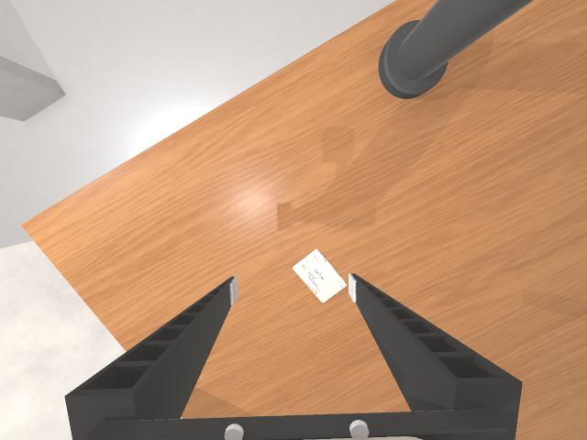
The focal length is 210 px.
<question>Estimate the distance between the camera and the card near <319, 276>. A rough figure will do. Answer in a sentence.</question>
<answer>The distance from the camera to the card near <319, 276> is 354 mm.</answer>
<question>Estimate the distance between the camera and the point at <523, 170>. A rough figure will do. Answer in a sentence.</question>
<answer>The distance from the camera to the point at <523, 170> is 333 mm.</answer>
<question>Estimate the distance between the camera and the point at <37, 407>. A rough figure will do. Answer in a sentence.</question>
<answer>The distance from the camera to the point at <37, 407> is 342 mm.</answer>
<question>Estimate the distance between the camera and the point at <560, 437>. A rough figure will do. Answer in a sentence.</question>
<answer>The distance from the camera to the point at <560, 437> is 441 mm.</answer>
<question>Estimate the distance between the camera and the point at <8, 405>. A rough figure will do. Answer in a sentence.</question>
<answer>The distance from the camera to the point at <8, 405> is 319 mm.</answer>
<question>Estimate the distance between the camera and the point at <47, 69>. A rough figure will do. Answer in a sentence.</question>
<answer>The distance from the camera to the point at <47, 69> is 999 mm.</answer>
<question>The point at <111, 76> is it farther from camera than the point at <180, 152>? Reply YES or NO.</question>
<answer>YES</answer>
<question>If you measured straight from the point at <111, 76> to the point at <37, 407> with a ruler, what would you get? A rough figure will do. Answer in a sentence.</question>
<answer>The straight-line distance between the point at <111, 76> and the point at <37, 407> is 1297 mm.</answer>
